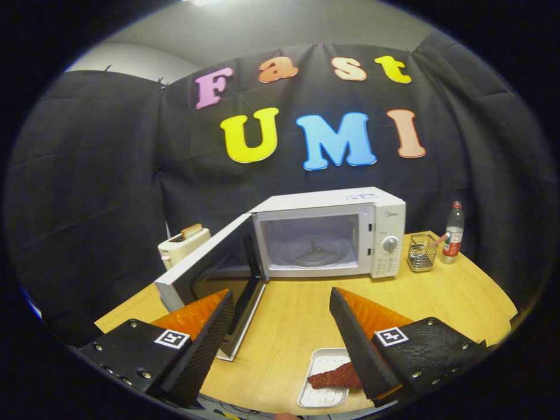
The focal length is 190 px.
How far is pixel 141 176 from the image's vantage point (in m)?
0.811

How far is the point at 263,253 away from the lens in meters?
0.516

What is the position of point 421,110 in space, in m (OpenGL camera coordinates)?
(0.721, 0.601, -0.641)

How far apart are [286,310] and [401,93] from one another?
119.0 centimetres

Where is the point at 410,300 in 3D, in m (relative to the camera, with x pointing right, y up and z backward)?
(0.310, -0.241, -0.325)

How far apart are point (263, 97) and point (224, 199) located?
648 millimetres

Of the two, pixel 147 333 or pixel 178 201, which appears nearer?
pixel 147 333

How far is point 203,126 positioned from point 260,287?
3.138 ft

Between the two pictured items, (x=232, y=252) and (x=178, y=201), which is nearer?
(x=232, y=252)

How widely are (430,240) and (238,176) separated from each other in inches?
34.53

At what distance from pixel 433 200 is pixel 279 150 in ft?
2.683

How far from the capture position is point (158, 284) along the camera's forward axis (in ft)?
0.533

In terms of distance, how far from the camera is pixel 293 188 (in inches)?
35.37

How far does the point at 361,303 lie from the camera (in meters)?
0.106

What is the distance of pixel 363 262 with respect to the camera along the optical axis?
1.515ft

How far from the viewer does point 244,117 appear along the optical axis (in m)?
0.865

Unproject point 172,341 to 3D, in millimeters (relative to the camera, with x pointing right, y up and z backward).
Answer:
(-52, -71, -58)

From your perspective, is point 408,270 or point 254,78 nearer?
point 408,270

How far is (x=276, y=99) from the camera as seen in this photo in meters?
0.818

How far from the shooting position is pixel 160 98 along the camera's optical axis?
0.844 meters

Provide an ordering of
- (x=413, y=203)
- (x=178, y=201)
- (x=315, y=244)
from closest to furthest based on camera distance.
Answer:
(x=315, y=244) → (x=413, y=203) → (x=178, y=201)

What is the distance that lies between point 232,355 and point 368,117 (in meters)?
1.085

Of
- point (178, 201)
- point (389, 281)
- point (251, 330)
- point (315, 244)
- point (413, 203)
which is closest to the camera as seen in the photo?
point (251, 330)
